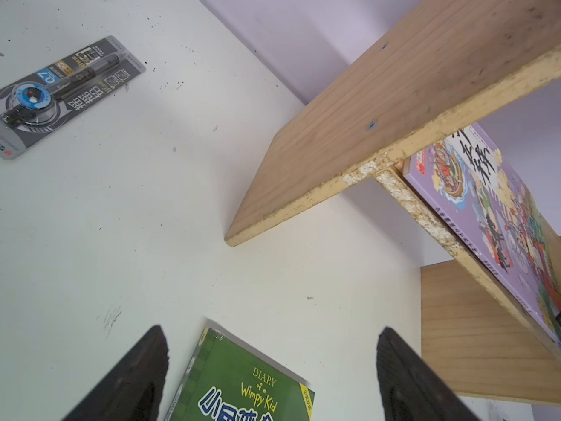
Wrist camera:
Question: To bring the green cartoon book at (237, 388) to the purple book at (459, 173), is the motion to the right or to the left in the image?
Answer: Right

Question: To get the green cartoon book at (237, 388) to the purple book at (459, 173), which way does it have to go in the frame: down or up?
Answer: Up

